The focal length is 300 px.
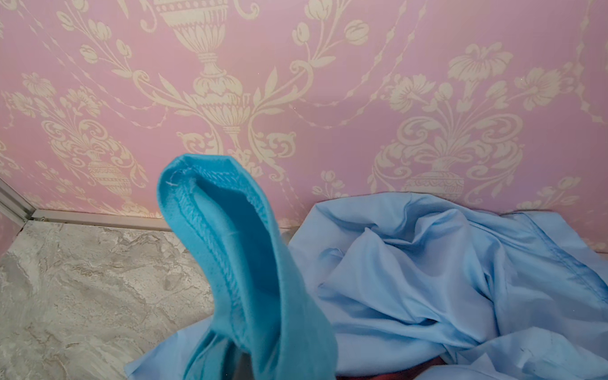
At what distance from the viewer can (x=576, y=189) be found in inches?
17.21

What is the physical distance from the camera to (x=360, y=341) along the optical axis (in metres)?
0.370

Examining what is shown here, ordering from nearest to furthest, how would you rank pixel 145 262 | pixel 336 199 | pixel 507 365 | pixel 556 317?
1. pixel 507 365
2. pixel 556 317
3. pixel 336 199
4. pixel 145 262

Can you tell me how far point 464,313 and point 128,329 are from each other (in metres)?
0.487

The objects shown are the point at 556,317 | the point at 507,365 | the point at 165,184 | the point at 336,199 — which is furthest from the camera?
the point at 336,199

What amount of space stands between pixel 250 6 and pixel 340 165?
23.2 cm

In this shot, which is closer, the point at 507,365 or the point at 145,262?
the point at 507,365

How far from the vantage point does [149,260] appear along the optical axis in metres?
0.547

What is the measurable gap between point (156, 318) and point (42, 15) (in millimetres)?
435

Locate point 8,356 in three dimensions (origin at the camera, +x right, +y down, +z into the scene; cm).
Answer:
(-49.8, 26.4, 45.6)

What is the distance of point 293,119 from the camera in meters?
0.387

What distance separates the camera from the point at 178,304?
1.630ft

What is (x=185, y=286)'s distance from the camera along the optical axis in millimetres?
516

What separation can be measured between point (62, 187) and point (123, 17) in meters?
0.458

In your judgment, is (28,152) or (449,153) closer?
(449,153)

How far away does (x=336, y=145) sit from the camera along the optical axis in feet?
1.355

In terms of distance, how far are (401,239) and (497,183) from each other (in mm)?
139

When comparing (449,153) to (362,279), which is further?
(449,153)

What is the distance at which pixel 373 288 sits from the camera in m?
0.372

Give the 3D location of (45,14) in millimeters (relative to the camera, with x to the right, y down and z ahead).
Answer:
(-298, -191, 302)

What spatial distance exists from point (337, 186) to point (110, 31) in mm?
359

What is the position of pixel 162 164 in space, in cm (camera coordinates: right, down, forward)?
(-24.1, -4.1, 48.3)

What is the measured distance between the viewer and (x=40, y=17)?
306 millimetres
